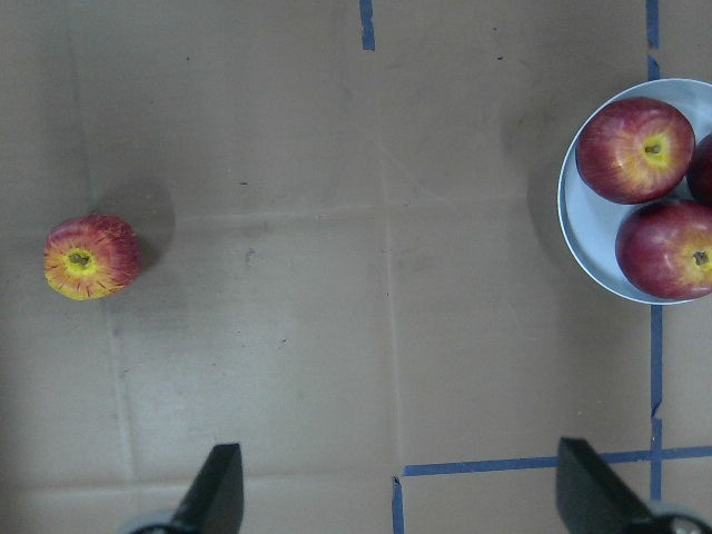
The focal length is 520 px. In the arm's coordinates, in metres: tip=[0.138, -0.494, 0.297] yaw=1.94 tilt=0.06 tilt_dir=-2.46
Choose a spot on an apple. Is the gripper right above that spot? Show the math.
Apple: pixel (636, 145)
Going straight down, the gripper lands at: (381, 317)
Error right in the image ≈ 0.182 m
Error up in the image ≈ 0.130 m
Image right, in the arm's axes = (cos(yaw), sin(yaw)) = (cos(1.94), sin(1.94)) = (-0.361, 0.933)
Image up, in the arm's axes = (-sin(yaw), cos(yaw)) = (-0.933, -0.361)
Move = error right × image right + error up × image up = 0.182 × (-0.361, 0.933) + 0.130 × (-0.933, -0.361) = (-0.187, 0.123) m
New position = tip + move = (0.138, -0.494) + (-0.187, 0.123) = (-0.049, -0.371) m
Length of the move = √((-0.187)² + 0.123²) = 0.224 m
Lined up (within 0.02 m)? 0.224 ≥ 0.02, so no
